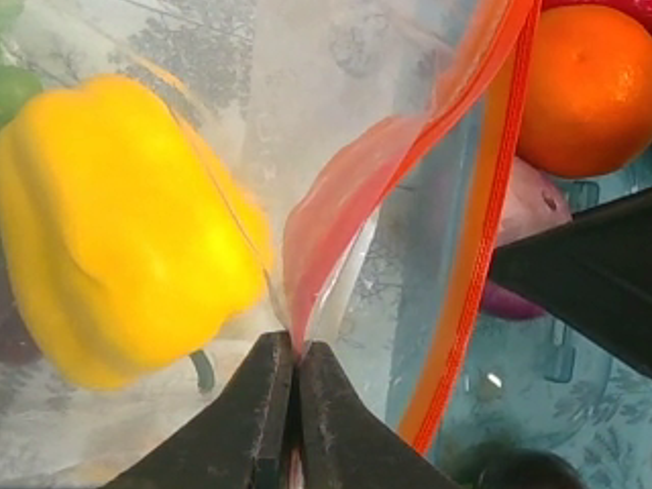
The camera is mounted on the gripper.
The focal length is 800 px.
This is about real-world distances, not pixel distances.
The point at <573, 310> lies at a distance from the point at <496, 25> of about 13 centimetres.
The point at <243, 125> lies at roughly 34 centimetres from the camera.
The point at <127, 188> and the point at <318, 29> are 15 centimetres apart.
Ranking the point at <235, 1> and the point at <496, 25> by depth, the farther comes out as the point at <235, 1>.
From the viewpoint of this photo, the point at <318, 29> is 35 centimetres away.
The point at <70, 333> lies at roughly 24 centimetres from the camera.
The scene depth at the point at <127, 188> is 23 centimetres.
